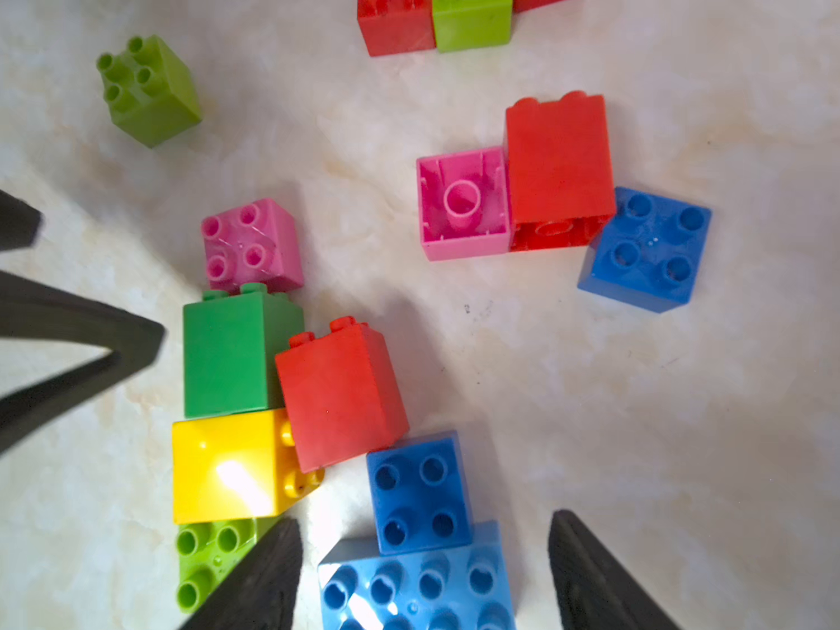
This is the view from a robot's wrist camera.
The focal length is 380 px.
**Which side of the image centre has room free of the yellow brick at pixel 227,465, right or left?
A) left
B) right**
B

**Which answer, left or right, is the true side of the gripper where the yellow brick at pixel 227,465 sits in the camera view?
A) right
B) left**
B

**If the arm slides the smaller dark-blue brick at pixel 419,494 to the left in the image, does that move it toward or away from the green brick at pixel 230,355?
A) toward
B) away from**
A

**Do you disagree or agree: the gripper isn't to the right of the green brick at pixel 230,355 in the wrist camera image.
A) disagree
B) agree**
A

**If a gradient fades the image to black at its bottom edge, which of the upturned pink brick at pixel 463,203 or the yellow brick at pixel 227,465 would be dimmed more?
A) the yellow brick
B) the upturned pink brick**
A

